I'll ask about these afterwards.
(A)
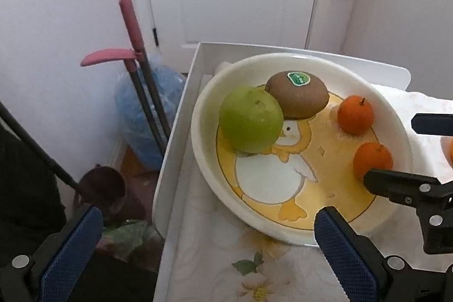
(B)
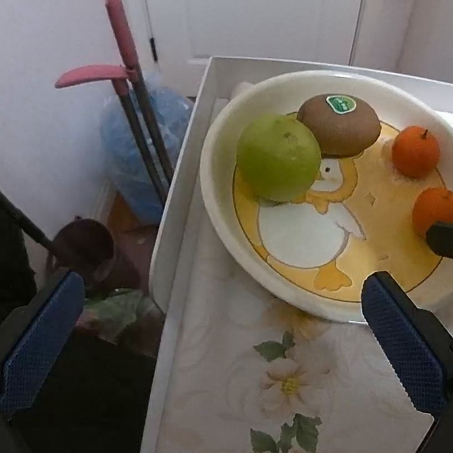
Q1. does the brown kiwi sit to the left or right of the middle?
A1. right

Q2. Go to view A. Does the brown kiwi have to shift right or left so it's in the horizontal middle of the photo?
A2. left

